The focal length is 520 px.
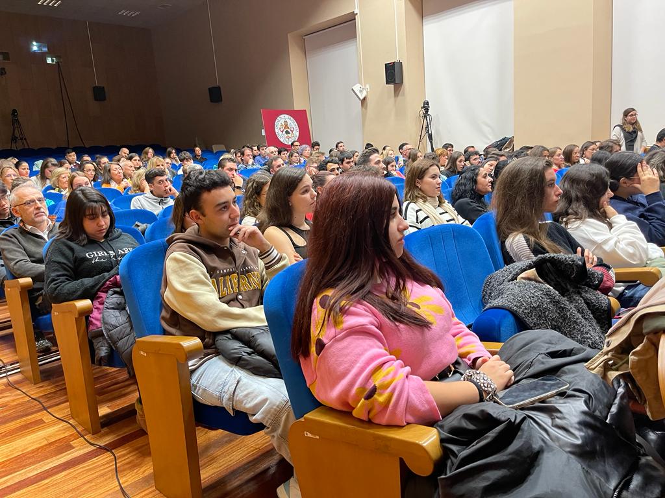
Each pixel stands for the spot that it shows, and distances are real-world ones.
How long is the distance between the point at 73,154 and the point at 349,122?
5195 millimetres

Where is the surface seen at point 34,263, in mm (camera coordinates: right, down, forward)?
(-1509, 74, 2648)

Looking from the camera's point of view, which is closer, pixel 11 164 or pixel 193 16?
pixel 11 164

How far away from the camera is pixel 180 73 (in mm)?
14078

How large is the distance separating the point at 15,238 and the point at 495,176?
328 cm

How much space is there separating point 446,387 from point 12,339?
3166mm

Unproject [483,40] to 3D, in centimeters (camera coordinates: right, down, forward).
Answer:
(248, -343, 858)

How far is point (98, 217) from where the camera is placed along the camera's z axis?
227 cm

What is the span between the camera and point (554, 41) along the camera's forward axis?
7445mm

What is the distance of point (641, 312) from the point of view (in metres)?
0.85

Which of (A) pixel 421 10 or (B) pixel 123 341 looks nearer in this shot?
(B) pixel 123 341

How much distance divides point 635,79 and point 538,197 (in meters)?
6.60

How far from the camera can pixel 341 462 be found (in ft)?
3.59

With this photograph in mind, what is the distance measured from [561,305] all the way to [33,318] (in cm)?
240

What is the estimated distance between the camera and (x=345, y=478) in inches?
43.3

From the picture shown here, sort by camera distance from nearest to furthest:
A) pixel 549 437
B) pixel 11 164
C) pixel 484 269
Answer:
1. pixel 549 437
2. pixel 484 269
3. pixel 11 164

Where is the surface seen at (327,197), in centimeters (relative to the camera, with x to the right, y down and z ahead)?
(-1, -12, 117)

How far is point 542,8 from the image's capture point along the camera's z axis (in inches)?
295

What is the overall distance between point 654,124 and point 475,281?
6750 millimetres

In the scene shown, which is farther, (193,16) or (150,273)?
(193,16)

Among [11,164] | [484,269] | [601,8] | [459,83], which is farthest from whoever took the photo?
[459,83]

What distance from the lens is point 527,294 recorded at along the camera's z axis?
1.64 m

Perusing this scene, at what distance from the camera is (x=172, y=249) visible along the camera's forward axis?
63.9 inches
